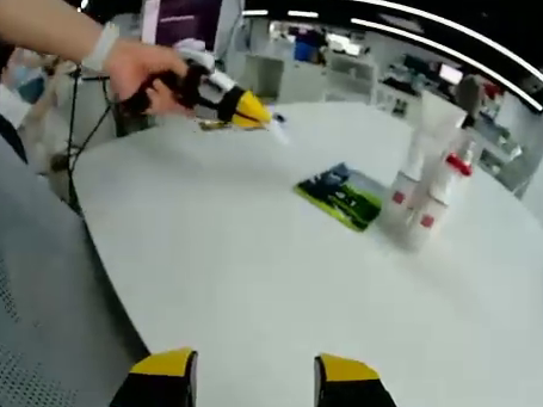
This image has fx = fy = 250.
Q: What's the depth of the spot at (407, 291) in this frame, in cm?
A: Looks like 24.0 centimetres.
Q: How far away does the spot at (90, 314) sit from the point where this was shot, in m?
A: Approximately 0.164 metres.
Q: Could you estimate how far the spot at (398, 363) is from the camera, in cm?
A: The spot at (398, 363) sits about 17.1 centimetres away.
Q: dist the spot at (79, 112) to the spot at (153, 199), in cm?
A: It comes to 137.5 centimetres.
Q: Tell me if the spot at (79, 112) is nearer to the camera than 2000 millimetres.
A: yes
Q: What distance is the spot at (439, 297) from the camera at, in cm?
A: Estimated at 23.8 centimetres.
